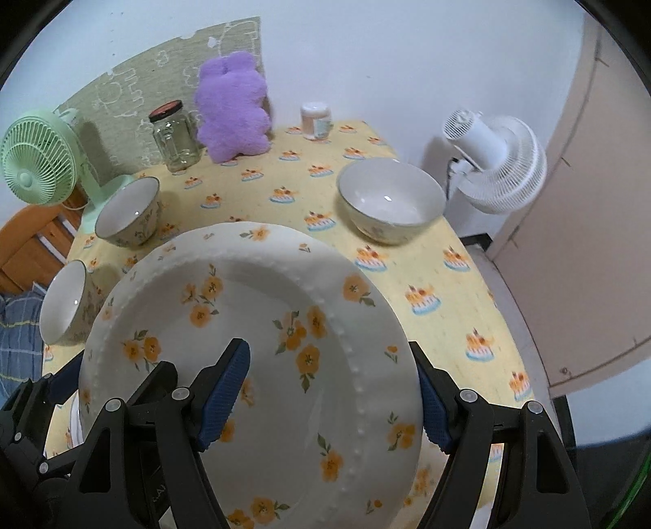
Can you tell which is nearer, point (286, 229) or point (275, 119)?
point (286, 229)

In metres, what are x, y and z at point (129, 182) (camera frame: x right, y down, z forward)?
(-0.433, -0.216, 0.404)

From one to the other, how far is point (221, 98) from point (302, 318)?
0.438m

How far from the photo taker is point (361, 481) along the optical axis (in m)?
0.072

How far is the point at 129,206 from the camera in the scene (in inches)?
12.36

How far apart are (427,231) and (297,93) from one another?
41.4cm

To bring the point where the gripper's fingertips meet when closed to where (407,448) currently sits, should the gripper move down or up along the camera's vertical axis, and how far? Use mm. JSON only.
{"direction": "down", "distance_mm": 27}

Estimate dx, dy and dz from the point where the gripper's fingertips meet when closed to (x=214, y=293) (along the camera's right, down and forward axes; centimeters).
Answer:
(-6.6, -2.8, 1.1)

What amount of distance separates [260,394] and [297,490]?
55 mm

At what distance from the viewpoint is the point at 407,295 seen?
275 mm

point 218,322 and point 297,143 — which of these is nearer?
point 218,322

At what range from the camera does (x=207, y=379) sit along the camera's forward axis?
8.0 centimetres

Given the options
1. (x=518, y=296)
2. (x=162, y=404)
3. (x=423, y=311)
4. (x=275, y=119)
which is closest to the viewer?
(x=162, y=404)

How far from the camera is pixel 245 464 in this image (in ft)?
0.335

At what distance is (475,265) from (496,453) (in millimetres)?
243

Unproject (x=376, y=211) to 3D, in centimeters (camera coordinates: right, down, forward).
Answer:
(6.9, -8.9, 31.7)

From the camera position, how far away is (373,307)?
0.105 meters

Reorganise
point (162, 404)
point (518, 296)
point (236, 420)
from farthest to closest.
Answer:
point (518, 296) → point (236, 420) → point (162, 404)

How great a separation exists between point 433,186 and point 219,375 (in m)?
0.303

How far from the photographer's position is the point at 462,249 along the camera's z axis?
1.023 ft

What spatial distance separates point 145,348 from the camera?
0.130 meters

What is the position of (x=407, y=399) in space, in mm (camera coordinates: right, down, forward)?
(32, 46, 84)

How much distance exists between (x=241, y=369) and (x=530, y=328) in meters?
1.433

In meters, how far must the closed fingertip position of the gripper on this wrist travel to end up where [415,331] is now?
0.158

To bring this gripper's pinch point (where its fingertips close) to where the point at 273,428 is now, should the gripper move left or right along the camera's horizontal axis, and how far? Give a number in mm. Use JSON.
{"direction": "left", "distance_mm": 27}

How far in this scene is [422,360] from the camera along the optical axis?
0.310 ft

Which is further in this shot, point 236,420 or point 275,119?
point 275,119
